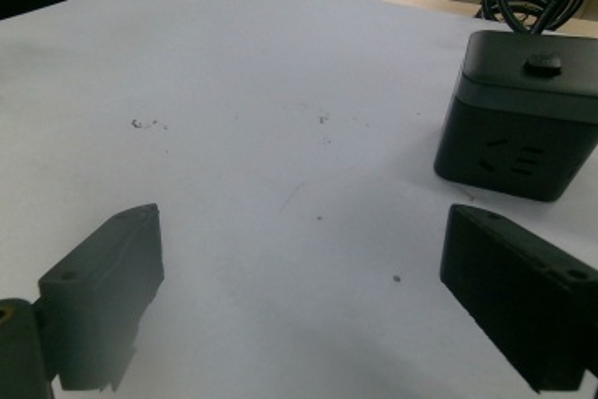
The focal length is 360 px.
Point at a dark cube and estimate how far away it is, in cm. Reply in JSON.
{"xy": [535, 117], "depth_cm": 14.9}
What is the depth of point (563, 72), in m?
0.148
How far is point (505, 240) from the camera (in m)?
0.078
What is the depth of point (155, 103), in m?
0.274
